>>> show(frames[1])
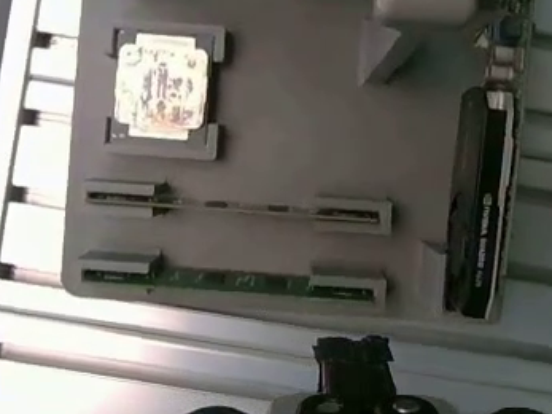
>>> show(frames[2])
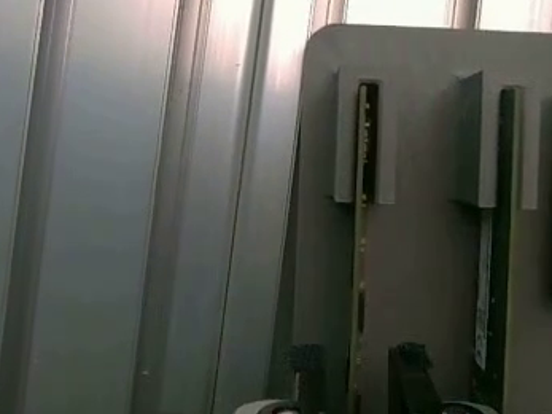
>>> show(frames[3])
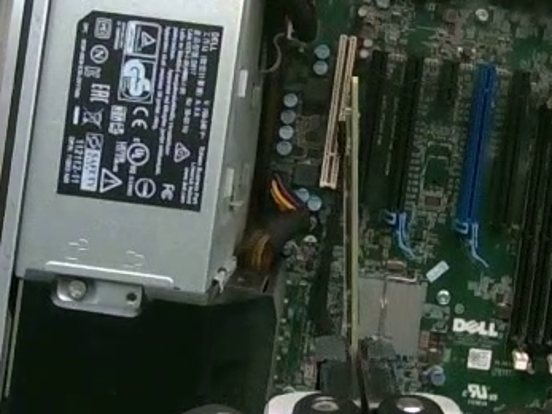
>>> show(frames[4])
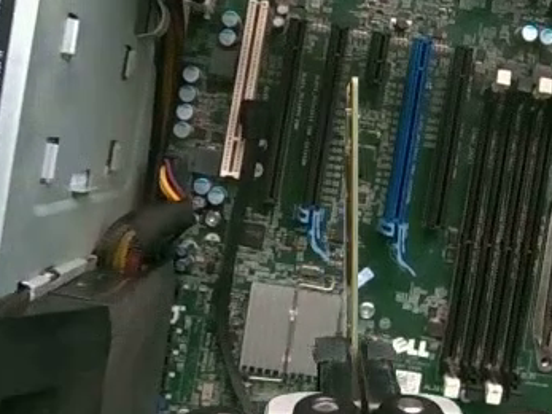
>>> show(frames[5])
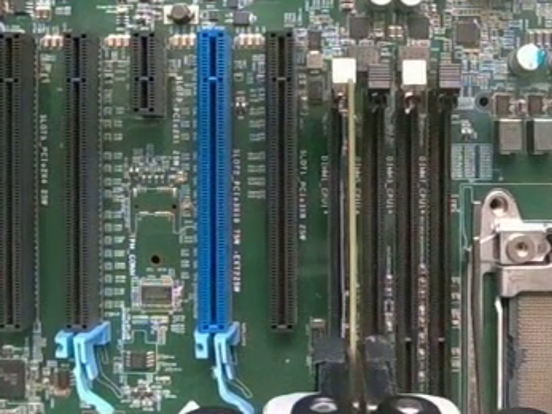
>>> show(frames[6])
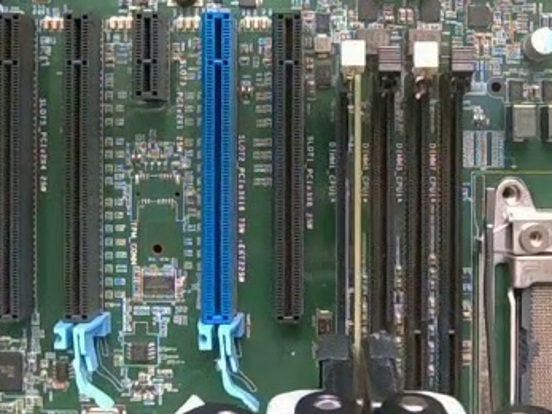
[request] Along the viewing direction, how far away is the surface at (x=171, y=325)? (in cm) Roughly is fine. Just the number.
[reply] 20
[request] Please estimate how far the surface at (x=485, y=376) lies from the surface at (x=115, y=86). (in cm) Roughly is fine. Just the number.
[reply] 14
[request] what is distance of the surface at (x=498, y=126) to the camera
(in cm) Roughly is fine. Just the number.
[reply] 19
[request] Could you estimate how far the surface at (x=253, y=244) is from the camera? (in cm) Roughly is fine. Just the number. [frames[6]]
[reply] 19
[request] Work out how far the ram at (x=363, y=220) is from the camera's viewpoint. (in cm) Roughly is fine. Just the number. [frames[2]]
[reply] 16
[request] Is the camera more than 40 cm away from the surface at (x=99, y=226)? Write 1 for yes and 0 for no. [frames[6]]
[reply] 0
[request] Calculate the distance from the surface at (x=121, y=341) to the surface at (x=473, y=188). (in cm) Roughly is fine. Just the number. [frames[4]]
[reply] 18
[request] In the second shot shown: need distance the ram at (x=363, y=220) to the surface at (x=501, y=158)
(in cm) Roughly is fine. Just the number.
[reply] 4
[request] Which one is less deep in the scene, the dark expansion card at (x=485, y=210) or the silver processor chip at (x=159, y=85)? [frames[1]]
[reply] dark expansion card
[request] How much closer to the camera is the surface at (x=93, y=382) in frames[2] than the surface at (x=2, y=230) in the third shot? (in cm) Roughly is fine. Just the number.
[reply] 3
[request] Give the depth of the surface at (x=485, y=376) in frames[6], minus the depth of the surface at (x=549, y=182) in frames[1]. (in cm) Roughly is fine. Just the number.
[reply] -13
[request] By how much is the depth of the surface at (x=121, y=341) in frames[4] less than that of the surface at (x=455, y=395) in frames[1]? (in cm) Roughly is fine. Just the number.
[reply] 10
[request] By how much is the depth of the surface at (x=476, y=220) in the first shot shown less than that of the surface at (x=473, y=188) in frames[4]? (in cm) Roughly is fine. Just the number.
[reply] 6
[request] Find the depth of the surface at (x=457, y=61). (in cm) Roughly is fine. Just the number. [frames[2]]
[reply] 18
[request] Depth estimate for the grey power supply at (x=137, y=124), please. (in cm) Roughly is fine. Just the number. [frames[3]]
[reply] 22
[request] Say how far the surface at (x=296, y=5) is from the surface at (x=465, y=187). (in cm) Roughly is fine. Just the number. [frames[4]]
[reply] 12
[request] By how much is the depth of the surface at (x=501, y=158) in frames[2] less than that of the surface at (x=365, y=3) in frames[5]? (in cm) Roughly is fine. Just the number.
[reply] 3
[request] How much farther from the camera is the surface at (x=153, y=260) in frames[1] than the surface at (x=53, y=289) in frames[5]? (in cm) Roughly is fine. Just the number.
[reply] 10
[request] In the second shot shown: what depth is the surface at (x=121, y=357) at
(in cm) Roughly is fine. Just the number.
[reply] 19
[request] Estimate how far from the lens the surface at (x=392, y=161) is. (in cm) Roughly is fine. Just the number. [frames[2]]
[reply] 16
